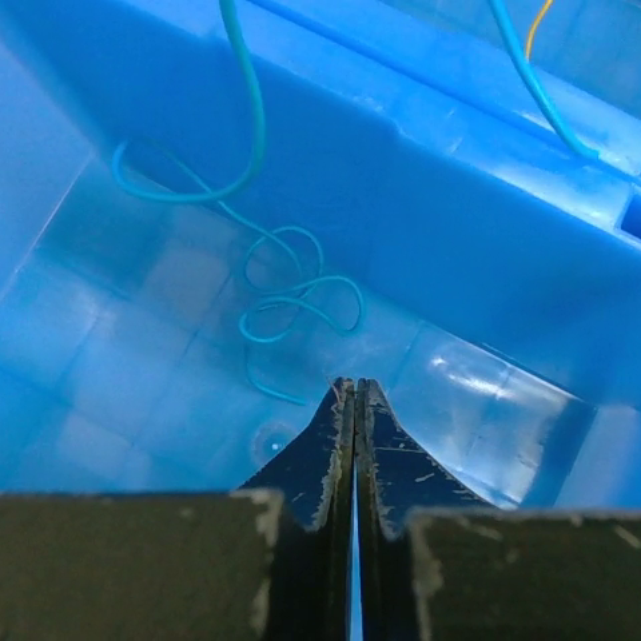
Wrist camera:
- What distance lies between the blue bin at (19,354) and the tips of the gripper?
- 12.7 cm.
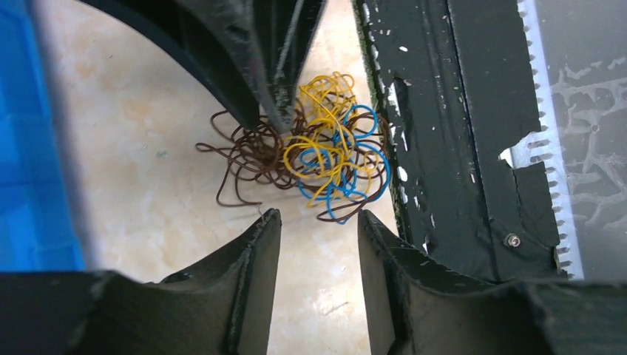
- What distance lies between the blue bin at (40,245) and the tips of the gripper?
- 17.6 cm.
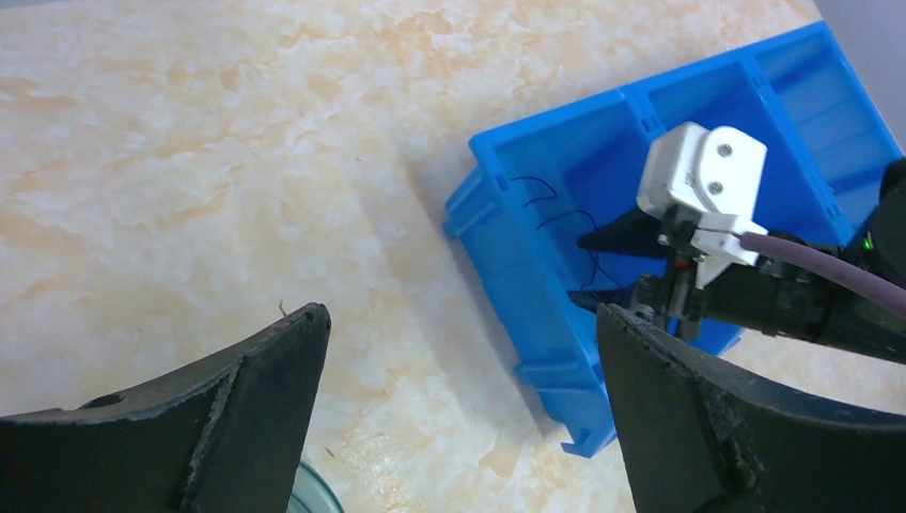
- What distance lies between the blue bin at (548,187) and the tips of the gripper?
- 31.0 cm.
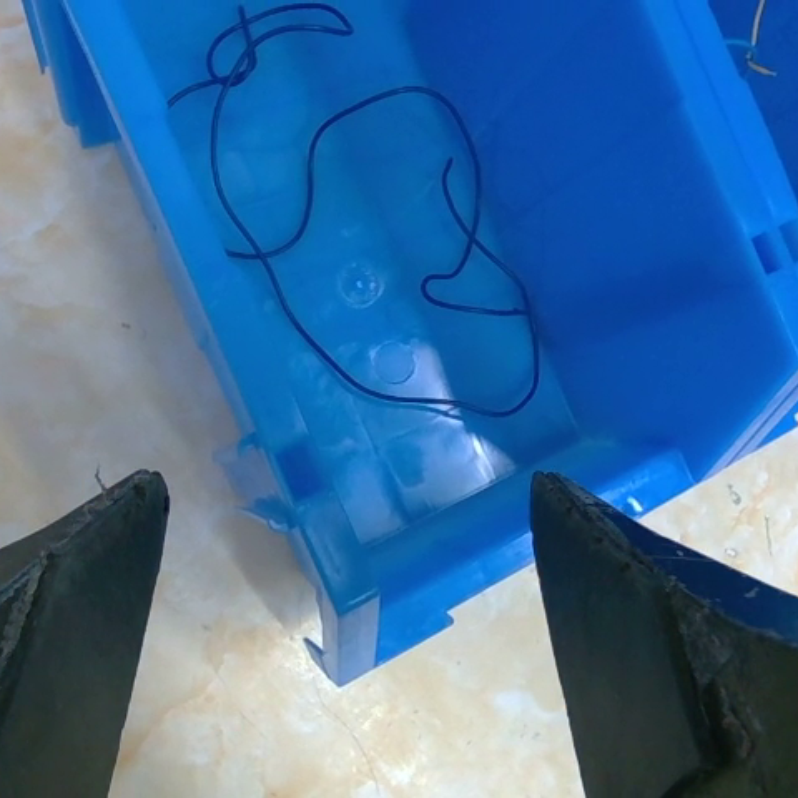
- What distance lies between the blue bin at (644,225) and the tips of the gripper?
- 13.7 cm.
